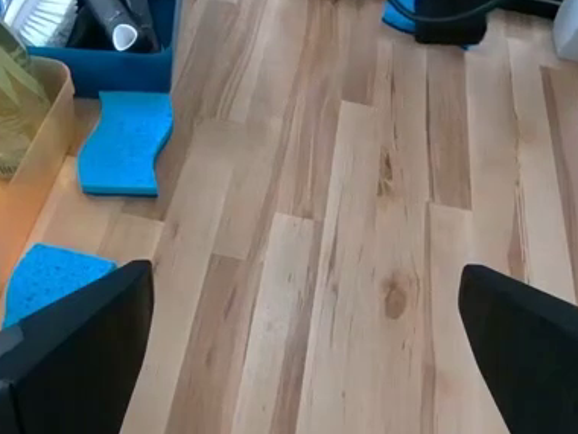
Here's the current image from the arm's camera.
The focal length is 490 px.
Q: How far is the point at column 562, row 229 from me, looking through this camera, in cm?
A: 46.3 cm
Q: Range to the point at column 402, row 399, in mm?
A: 369 mm
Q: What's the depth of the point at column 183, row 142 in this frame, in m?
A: 0.454 m
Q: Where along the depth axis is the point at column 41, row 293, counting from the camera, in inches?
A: 13.9 in
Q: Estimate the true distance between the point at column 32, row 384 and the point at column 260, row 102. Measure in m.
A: 0.448 m
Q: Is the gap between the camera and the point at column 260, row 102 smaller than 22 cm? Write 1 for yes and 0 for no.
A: 0
